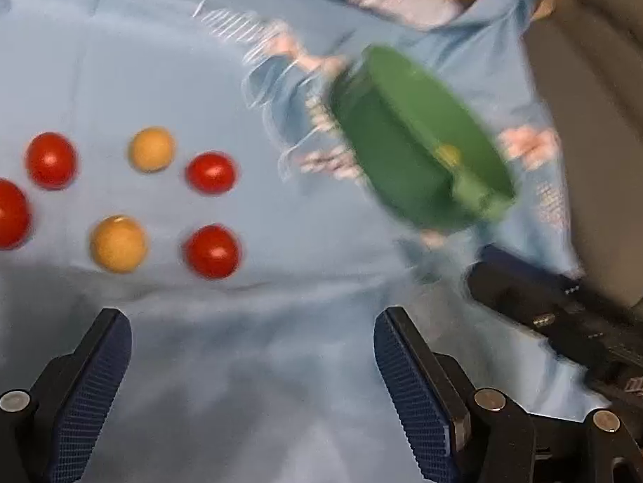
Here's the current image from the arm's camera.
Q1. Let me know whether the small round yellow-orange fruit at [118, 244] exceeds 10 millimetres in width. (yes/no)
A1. Yes

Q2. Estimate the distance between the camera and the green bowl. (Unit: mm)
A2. 308 millimetres, roughly.

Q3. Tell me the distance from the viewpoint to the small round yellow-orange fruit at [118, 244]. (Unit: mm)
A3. Maybe 185 millimetres.

